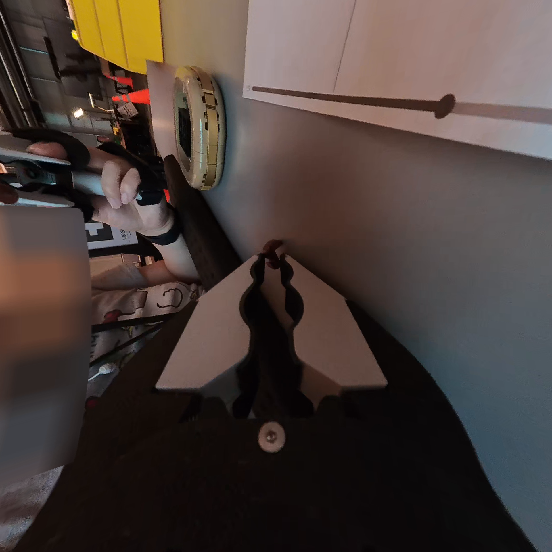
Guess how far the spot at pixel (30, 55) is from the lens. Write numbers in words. Four hundred thirty-one centimetres
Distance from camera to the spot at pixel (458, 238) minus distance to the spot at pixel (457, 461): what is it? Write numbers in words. Two centimetres
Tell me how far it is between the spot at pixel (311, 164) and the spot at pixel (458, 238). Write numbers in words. Eight centimetres
